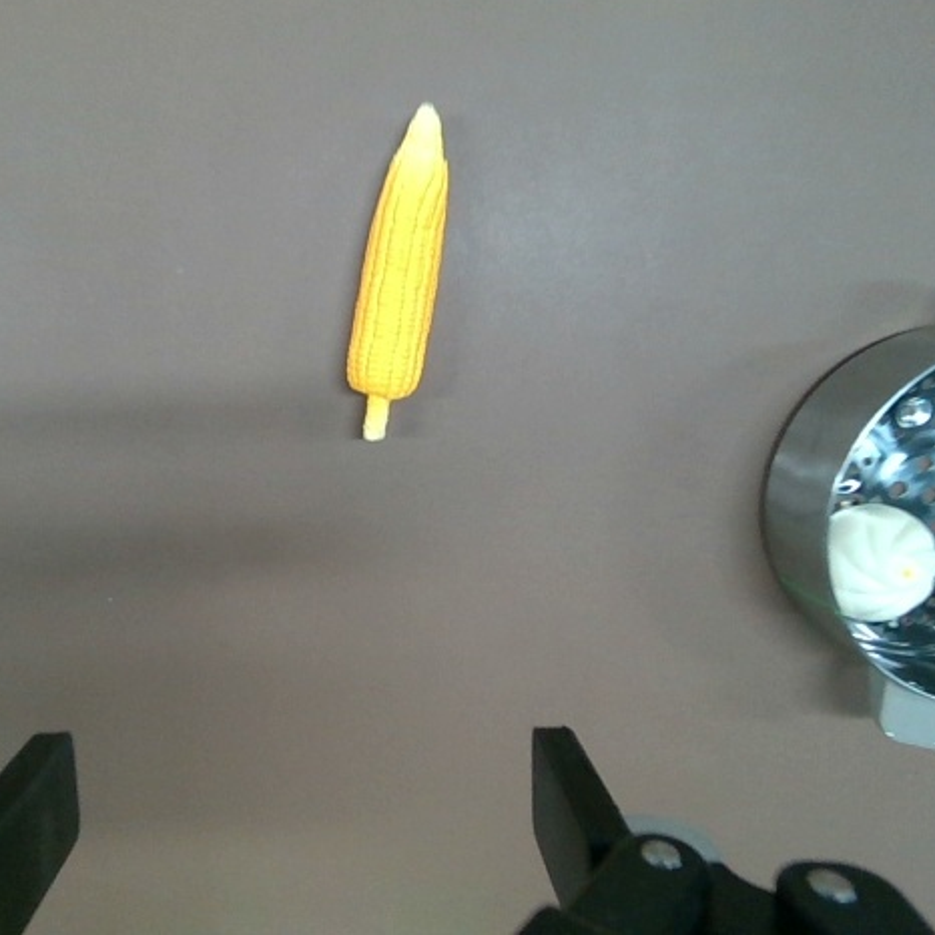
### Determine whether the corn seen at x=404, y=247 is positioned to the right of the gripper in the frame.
yes

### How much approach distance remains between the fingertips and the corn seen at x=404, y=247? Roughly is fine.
0.33 metres

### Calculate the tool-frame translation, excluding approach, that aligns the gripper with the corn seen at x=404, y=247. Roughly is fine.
right 0.04 metres, up 0.15 metres

